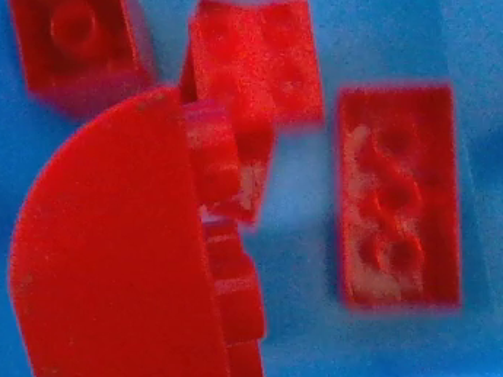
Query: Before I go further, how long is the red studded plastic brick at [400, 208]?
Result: Approx. 6.1 centimetres
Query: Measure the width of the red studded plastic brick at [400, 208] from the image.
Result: Approx. 3.2 centimetres
